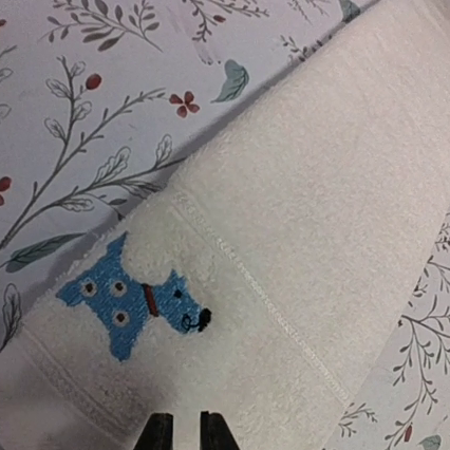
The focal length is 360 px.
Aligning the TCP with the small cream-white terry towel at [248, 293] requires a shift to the right.
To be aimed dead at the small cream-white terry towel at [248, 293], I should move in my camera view up.
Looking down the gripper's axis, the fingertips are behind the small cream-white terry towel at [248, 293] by 2 in.
